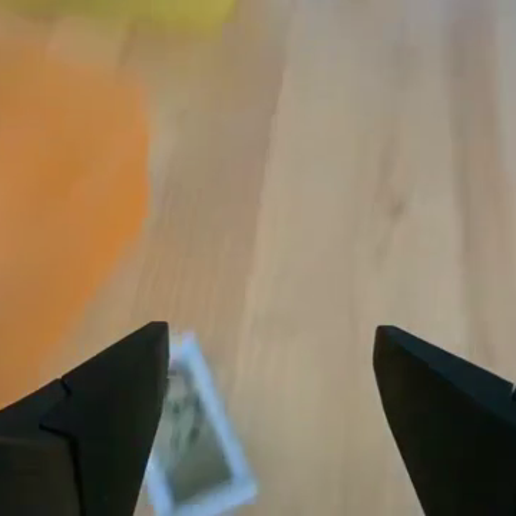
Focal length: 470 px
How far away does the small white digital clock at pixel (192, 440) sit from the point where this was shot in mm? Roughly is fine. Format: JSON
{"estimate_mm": 173}
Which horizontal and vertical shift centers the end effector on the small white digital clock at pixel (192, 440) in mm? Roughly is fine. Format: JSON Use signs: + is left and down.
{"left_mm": 23, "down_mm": 66}
